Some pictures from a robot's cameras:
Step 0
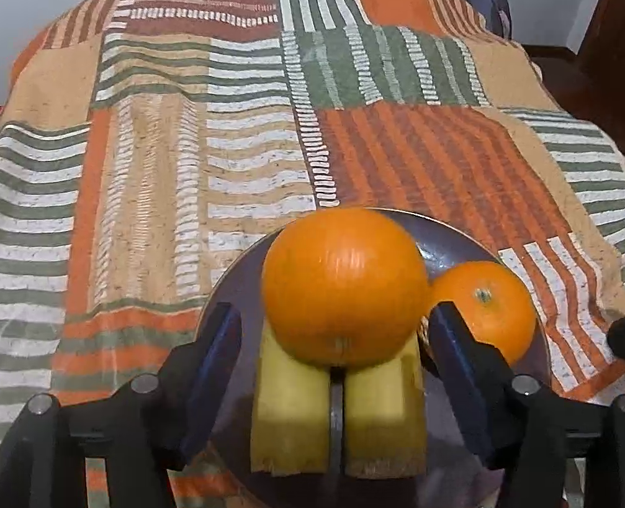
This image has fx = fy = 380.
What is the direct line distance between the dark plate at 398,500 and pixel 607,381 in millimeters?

153 mm

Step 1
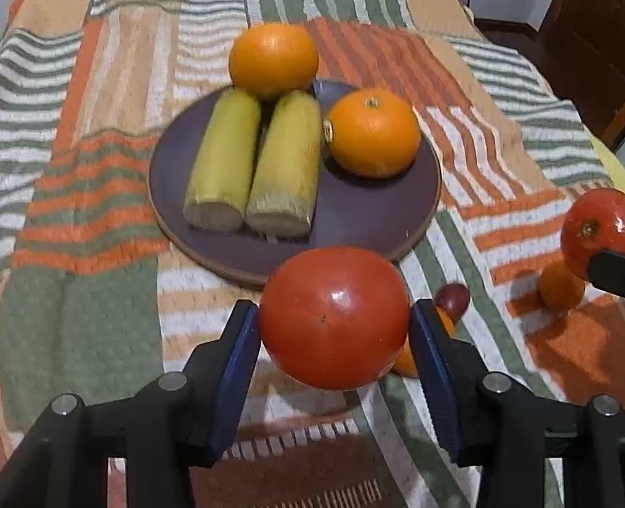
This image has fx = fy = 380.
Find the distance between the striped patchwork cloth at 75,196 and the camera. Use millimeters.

224 mm

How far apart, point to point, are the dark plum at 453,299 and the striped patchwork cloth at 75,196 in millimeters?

248 mm

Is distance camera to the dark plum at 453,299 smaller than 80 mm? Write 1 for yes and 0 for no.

0

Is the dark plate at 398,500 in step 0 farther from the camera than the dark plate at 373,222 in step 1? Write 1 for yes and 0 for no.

0

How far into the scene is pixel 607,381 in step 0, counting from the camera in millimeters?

181 mm

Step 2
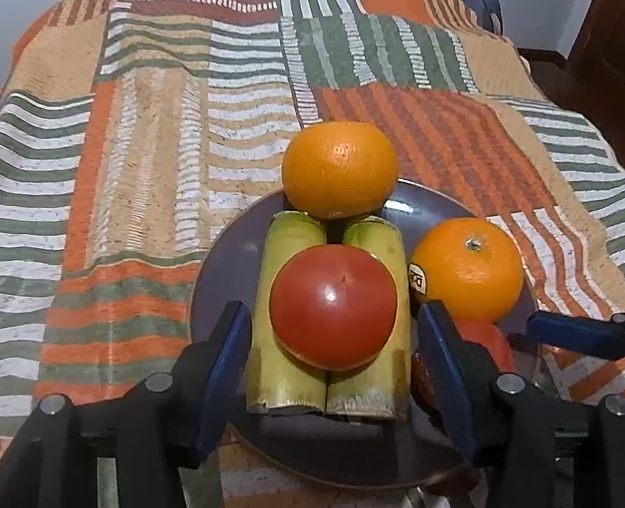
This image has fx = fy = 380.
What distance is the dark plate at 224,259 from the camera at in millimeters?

213 mm

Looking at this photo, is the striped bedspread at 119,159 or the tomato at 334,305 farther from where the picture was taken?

the striped bedspread

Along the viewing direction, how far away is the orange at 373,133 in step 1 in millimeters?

220 mm

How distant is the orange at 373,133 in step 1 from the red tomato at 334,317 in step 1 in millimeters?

150 mm

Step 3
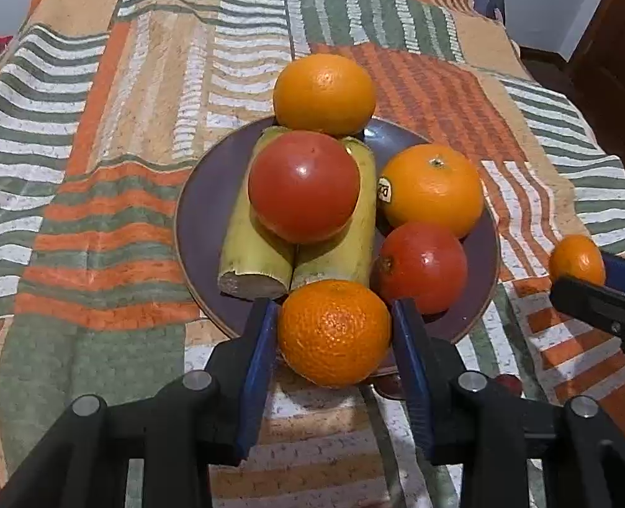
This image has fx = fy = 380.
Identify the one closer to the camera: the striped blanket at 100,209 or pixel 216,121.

the striped blanket at 100,209

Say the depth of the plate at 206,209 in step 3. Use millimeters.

213 mm

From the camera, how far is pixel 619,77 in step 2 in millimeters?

1312 mm

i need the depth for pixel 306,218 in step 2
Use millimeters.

209 mm

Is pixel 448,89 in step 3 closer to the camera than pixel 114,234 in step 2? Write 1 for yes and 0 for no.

0

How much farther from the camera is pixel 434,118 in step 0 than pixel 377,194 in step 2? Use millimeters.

121 mm

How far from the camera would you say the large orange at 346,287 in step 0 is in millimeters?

130 mm

